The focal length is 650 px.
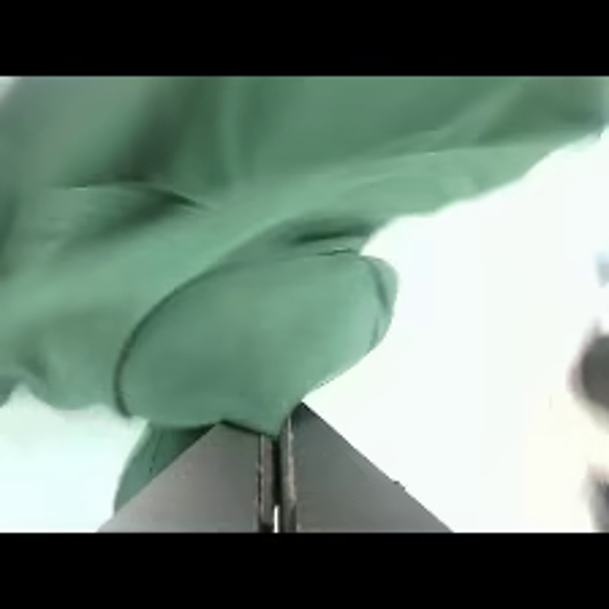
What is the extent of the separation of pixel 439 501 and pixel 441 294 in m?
0.175

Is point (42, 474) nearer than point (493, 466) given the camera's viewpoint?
Yes

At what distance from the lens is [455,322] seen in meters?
0.572

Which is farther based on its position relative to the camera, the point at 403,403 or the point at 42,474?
the point at 403,403

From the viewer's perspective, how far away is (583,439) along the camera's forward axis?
0.601 meters

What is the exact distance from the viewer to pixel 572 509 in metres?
0.634

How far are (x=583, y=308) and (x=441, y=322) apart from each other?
8.01 inches

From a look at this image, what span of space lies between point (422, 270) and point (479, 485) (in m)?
0.194

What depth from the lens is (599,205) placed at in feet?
2.125

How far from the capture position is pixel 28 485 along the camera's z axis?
0.382 meters

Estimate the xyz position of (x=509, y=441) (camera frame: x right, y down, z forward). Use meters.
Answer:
(0.205, 0.115, 0.591)

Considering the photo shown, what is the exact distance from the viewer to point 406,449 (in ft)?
1.757

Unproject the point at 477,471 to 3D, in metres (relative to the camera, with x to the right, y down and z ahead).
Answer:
(0.169, 0.137, 0.571)

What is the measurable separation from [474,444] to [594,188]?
28.6 cm

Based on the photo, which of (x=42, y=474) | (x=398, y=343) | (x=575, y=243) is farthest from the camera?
(x=575, y=243)

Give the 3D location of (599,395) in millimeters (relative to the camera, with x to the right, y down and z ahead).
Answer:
(293, 75, 605)

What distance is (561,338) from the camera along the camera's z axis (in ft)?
2.131

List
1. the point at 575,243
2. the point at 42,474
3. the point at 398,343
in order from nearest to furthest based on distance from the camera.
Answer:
1. the point at 42,474
2. the point at 398,343
3. the point at 575,243

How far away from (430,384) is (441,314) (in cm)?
6.2

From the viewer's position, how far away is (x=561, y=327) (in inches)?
25.65

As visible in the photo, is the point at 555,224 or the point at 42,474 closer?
the point at 42,474

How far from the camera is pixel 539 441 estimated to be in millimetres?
616

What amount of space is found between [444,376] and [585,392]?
0.530 ft
